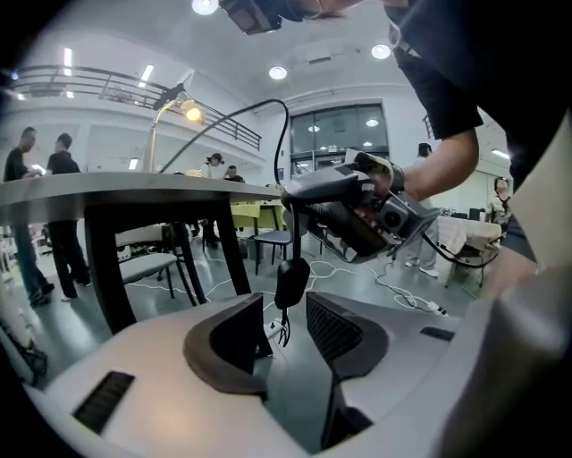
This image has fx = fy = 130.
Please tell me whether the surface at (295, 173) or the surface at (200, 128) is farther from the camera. the surface at (295, 173)
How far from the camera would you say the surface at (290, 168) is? 4.69 m
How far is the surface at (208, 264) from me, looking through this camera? 1.56 m
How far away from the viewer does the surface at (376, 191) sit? 0.15 m
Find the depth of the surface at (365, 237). 0.14 m
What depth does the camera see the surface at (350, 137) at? 3.78 m
